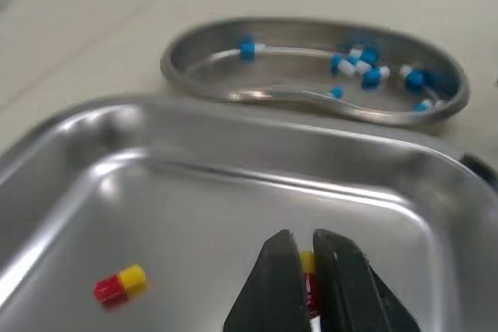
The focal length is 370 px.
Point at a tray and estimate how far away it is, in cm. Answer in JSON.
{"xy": [247, 59], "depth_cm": 26.3}
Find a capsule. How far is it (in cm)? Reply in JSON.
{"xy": [123, 285], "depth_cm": 13.3}
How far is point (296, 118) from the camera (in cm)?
17.2
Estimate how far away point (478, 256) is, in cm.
13.5
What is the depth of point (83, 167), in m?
0.18
